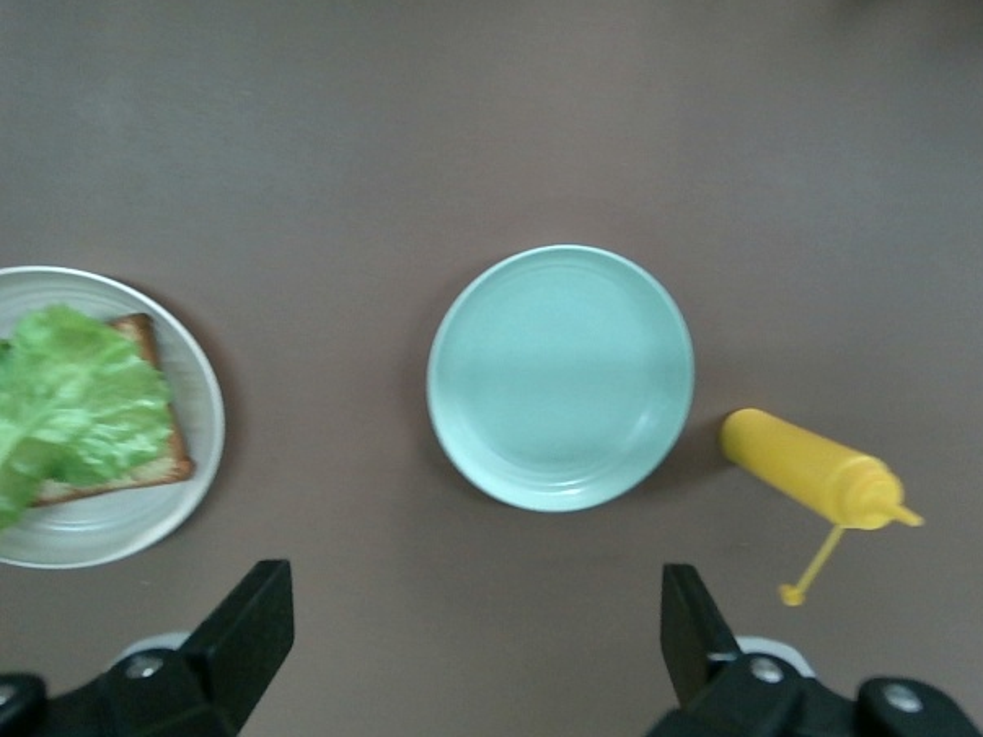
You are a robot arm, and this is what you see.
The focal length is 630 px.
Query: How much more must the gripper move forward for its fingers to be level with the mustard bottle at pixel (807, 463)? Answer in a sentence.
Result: The forward distance from the fingertips along the gripper's pointing direction to the mustard bottle at pixel (807, 463) is 0.250 m.
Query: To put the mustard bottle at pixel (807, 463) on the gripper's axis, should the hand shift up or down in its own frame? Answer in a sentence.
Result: For pointing at the mustard bottle at pixel (807, 463), the required vertical shift in gripper coordinates is down.
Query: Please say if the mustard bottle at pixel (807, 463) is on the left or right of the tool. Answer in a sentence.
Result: To reach the mustard bottle at pixel (807, 463), the hand has to go right.
